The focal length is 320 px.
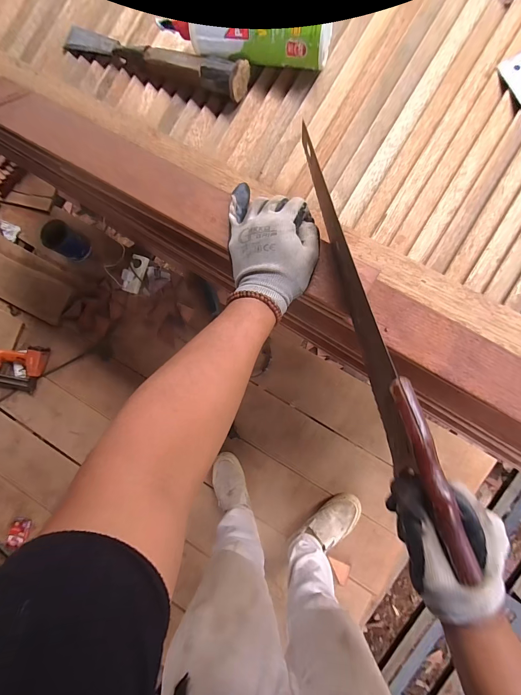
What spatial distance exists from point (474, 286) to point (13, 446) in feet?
5.082

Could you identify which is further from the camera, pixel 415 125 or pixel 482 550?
pixel 415 125

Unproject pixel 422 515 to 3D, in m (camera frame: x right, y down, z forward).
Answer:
(0.134, 0.139, 0.266)

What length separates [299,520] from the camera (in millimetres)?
1043

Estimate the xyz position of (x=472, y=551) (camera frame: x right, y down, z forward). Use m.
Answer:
(0.164, 0.158, 0.249)

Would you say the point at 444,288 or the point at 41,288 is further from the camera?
the point at 41,288

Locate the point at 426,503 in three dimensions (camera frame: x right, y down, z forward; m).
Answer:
(0.137, 0.129, 0.264)

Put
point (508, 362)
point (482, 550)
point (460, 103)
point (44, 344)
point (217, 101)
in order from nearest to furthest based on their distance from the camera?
point (482, 550) → point (508, 362) → point (460, 103) → point (217, 101) → point (44, 344)

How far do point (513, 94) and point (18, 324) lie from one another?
1.542 m

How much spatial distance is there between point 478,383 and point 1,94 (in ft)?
2.425

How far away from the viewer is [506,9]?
416 millimetres

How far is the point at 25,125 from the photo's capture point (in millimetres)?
442

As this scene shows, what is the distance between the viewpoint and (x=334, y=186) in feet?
1.410

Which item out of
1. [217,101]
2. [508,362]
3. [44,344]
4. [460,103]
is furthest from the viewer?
[44,344]

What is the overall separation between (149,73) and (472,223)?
501 millimetres

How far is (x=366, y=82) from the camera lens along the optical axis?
43.6 cm

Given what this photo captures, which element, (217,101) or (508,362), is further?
(217,101)

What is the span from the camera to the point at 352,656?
1.693 feet

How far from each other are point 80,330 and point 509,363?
1.310m

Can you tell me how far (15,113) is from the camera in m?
0.448

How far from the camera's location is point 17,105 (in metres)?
0.448

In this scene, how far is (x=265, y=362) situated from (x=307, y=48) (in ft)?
2.721

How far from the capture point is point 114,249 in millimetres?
1310
